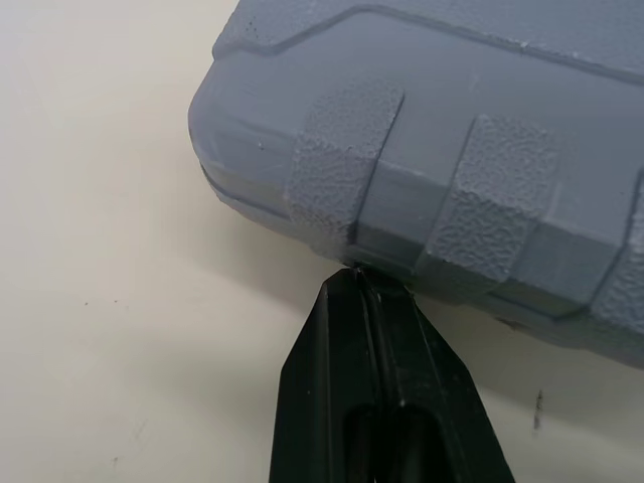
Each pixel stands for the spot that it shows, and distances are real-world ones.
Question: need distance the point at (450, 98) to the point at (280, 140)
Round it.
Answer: about 1 inch

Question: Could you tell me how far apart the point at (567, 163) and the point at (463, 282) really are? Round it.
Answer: about 1 inch

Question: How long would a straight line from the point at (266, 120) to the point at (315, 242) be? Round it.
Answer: about 1 inch

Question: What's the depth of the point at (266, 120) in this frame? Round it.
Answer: about 3 inches

